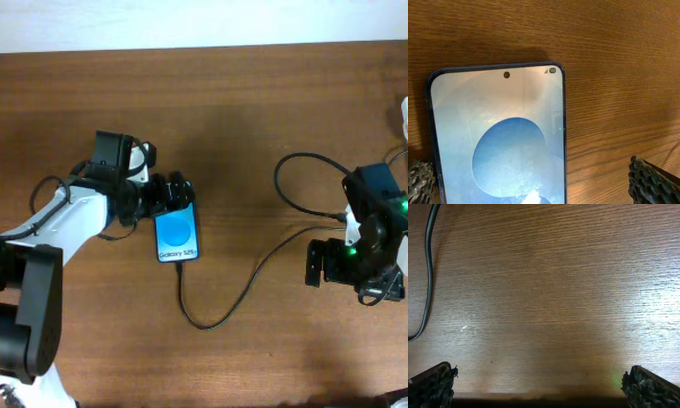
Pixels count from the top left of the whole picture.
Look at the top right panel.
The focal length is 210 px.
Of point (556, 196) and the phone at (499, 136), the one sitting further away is point (556, 196).
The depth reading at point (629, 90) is 0.180 m.
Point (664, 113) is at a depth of 0.225 m.
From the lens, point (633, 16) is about 0.170 m away.
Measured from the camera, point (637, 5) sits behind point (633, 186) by 0.073 m.
